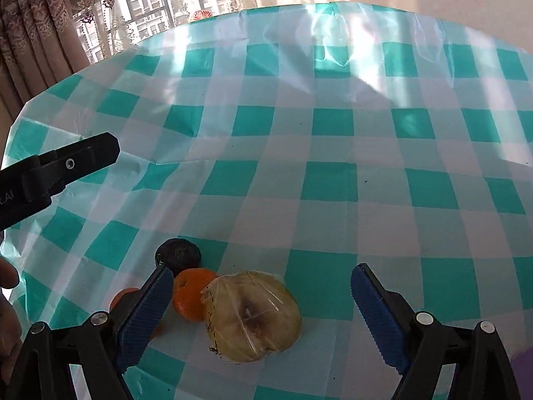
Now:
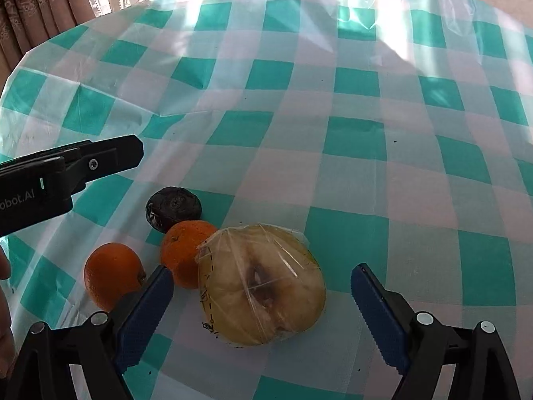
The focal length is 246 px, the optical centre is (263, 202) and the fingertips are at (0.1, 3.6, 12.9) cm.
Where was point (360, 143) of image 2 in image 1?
[334, 186]
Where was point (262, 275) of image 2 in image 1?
[252, 309]
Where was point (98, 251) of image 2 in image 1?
[120, 295]
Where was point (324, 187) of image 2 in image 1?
[302, 231]
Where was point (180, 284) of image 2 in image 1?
[189, 319]
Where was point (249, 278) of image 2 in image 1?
[242, 312]
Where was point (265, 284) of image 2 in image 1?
[254, 317]
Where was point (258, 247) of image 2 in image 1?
[248, 289]
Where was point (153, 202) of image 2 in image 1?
[161, 252]
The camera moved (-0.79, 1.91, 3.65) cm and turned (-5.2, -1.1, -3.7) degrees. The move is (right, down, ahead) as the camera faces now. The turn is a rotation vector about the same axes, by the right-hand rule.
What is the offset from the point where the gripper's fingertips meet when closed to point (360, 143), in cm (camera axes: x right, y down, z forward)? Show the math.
In image 1: (334, 186)
Lens distortion: too large to triangulate
Estimated depth ≈ 20.2 cm
Right of the camera ≈ 8.6 cm
Down from the camera ≈ -5.3 cm
Offset = (right, down, depth) - fingertips = (8.6, -5.3, 20.2) - (0.1, 3.6, 12.9) = (8.5, -8.9, 7.3) cm
Would the fingertips close on that exact spot? no
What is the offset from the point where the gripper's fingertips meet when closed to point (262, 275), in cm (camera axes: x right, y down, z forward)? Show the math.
In image 1: (252, 309)
Lens distortion: too large to triangulate
Estimated depth ≈ 11.1 cm
Right of the camera = (x - centre x) * depth / focal length = (262 - 263) * 11.1 / 246 = 0.0 cm
Down from the camera = (y - centre y) * depth / focal length = (275 - 202) * 11.1 / 246 = 3.3 cm
Offset = (right, down, depth) - fingertips = (0.0, 3.3, 11.1) - (0.1, 3.6, 12.9) = (-0.1, -0.3, -1.8) cm
Would the fingertips close on that exact spot? yes
